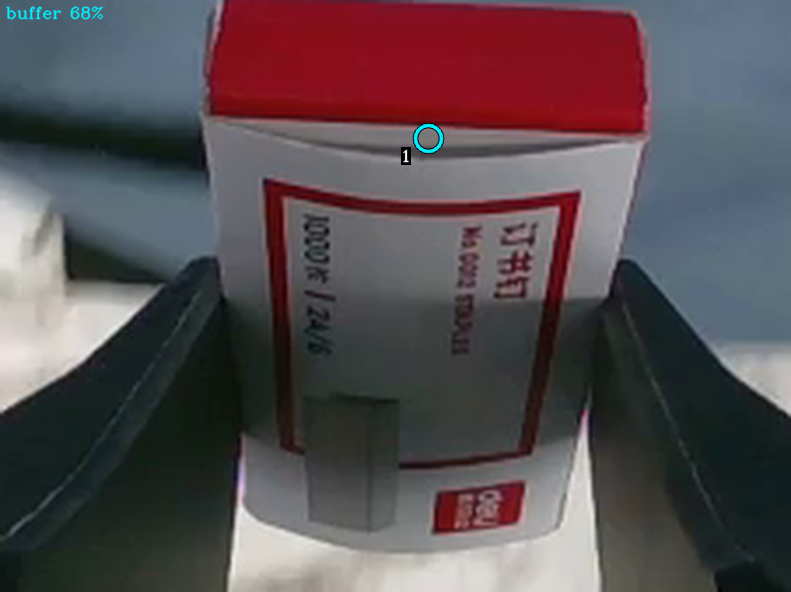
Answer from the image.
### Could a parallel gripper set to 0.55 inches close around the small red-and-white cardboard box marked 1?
no

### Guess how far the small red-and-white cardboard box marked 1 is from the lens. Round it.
In camera coordinates, the small red-and-white cardboard box marked 1 has a depth of 4 inches.

